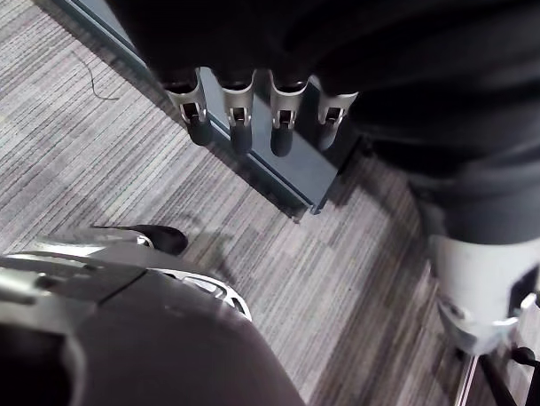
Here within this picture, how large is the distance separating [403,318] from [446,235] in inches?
27.89

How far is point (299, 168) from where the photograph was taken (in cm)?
50.8

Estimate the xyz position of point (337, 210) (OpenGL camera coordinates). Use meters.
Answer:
(0.166, -0.018, -0.660)

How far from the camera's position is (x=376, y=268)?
0.671 metres

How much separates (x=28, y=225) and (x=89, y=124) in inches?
8.06

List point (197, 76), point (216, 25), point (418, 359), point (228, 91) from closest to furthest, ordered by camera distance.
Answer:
1. point (216, 25)
2. point (197, 76)
3. point (228, 91)
4. point (418, 359)

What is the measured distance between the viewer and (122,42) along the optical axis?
0.439 meters

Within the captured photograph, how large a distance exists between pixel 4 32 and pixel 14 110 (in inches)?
5.93

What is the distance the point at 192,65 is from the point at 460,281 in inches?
4.69

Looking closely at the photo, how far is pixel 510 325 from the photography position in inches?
4.45

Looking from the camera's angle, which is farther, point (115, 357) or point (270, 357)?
point (270, 357)

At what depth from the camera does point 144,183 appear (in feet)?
1.733

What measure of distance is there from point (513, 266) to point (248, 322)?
132 mm

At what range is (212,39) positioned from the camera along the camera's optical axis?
71 mm

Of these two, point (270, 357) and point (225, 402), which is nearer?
point (225, 402)

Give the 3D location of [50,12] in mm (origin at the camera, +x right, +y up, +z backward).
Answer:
(-419, 361, -523)

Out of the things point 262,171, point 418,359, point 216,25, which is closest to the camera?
point 216,25

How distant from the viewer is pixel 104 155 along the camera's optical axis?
1.687ft

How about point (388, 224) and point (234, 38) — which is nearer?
point (234, 38)

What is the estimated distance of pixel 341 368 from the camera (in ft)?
1.946

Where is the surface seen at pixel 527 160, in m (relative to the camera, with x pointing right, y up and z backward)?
(0.064, 0.011, -0.067)

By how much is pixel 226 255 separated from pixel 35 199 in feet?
1.135

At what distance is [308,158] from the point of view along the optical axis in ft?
1.717
